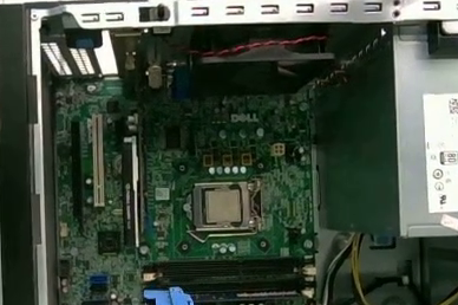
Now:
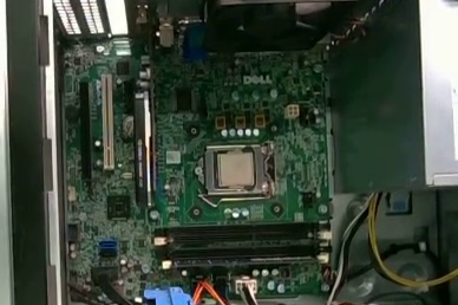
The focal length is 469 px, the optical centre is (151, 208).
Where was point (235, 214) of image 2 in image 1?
[222, 249]
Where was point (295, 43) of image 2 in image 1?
[279, 88]
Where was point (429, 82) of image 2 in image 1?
[403, 136]
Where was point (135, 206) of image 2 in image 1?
[124, 241]
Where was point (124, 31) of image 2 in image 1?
[114, 71]
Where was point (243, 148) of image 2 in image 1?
[230, 185]
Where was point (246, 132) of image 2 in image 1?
[233, 170]
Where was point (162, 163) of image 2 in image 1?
[151, 200]
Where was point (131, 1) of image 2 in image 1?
[119, 49]
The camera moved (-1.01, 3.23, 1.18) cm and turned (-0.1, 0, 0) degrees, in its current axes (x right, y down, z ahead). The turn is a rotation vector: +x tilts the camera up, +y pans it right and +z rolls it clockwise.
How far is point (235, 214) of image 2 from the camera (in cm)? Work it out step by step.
Match in image 1: (222, 249)
Lens distortion: small
With the camera's turn undone = (222, 249) rotated by (0.1, 0, 0) degrees = (222, 248)
Shift in y = 248 - 214 = 34 px
Pixels from centre = 248 - 208 = 40 px
Depth = (focal length * move down - pixels from centre * move ahead) / shift = (469 * 3.23 - 40 * 1.18) / 34 = (1514.87 - 47.2) / 34 = 1467.67 / 34 = 43.2 cm
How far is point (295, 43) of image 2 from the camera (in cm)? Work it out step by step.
Match in image 1: (279, 88)
Lens distortion: small
With the camera's turn undone = (279, 88) rotated by (0.1, 0, 0) degrees = (279, 87)
Shift in y = 87 - 43 = 44 px
Pixels from centre = 87 - 208 = -121 px
Depth = (focal length * move down - pixels from centre * move ahead) / shift = (469 * 3.23 - (-121) * 1.18) / 44 = (1514.87 - (-142.78)) / 44 = 1657.65 / 44 = 37.7 cm
